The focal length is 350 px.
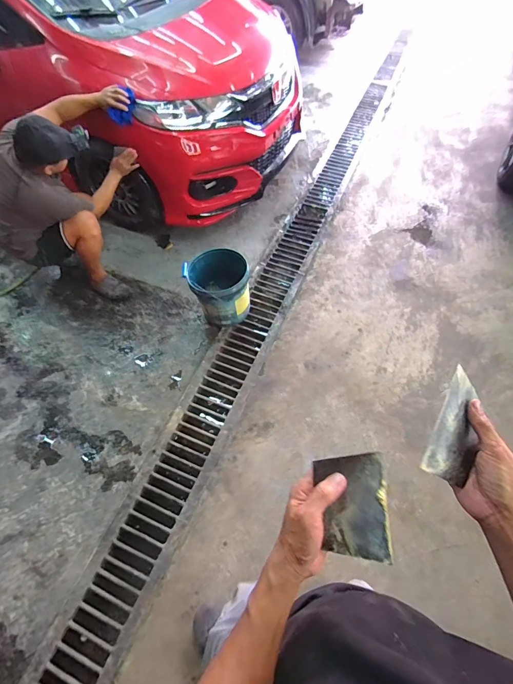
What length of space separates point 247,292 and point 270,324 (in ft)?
0.824

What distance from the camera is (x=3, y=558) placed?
1.348 m

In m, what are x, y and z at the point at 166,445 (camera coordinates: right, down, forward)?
(-0.413, 0.474, 1.598)

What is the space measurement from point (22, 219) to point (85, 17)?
110.3cm

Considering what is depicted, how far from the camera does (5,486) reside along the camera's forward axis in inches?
58.56

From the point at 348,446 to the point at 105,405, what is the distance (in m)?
1.154

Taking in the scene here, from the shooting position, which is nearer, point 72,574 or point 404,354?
point 72,574

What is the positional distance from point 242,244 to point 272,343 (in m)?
0.796

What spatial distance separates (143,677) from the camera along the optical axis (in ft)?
3.806

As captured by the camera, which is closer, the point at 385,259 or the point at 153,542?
the point at 153,542

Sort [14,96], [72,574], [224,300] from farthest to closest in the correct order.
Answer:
1. [14,96]
2. [224,300]
3. [72,574]

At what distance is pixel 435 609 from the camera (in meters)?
1.227

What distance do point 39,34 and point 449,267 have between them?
249.7cm

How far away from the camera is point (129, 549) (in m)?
1.366

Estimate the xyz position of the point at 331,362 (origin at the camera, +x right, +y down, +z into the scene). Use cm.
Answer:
(38.0, 10.5, 176.1)

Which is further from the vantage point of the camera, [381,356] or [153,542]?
[381,356]

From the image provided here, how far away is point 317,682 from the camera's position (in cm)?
34.2

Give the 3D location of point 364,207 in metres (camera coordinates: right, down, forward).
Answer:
(0.761, -0.944, 2.444)

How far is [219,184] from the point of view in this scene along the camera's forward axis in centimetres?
211.5

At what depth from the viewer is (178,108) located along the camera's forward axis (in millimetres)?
1793

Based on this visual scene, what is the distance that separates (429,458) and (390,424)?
1.266 meters

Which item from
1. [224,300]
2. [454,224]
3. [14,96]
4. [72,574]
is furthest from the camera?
[454,224]

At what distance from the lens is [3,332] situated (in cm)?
193.0
